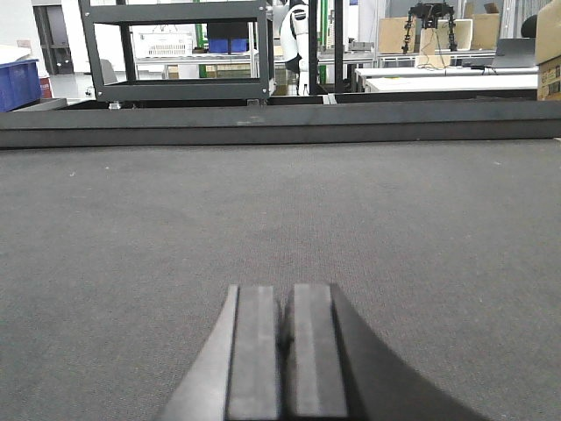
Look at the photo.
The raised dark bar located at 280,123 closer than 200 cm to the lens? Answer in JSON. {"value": true}
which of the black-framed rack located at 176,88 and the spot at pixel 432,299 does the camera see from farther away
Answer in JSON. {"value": "black-framed rack located at 176,88"}
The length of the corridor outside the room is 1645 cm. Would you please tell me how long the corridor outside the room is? 1645 cm
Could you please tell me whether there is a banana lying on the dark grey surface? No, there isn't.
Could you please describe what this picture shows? A dark gripper points out over a wide, empty dark grey surface with a raised dark bar along its far edge, and shelving, boxes and other equipment stand in the background.
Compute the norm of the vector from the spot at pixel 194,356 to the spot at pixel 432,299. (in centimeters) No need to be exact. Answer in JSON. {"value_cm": 22}
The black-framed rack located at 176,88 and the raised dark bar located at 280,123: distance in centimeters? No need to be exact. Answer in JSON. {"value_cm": 76}
